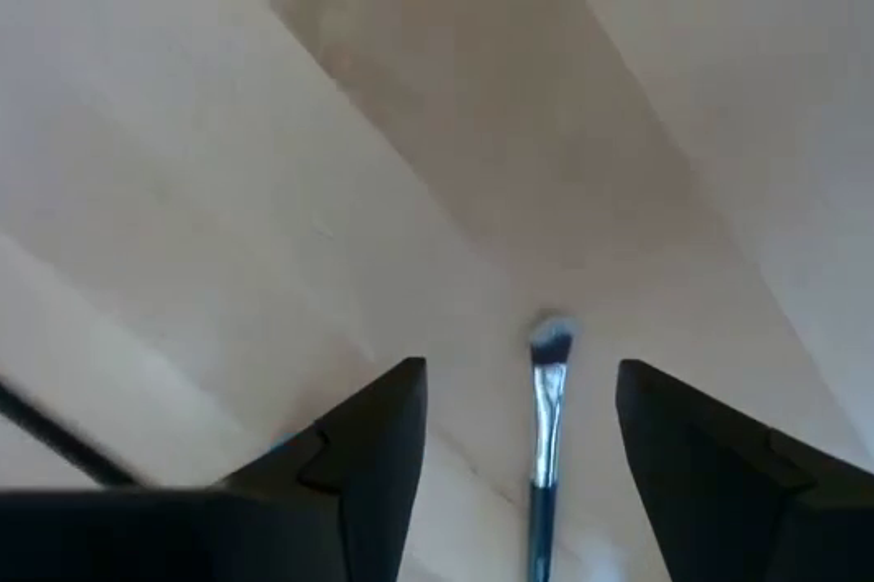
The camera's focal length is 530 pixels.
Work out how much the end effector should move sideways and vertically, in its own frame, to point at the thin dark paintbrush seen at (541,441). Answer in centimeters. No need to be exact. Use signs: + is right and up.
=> [1, -4]
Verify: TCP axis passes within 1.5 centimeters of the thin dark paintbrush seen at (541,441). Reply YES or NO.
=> NO
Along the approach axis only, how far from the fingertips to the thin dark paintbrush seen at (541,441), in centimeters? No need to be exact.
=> 3
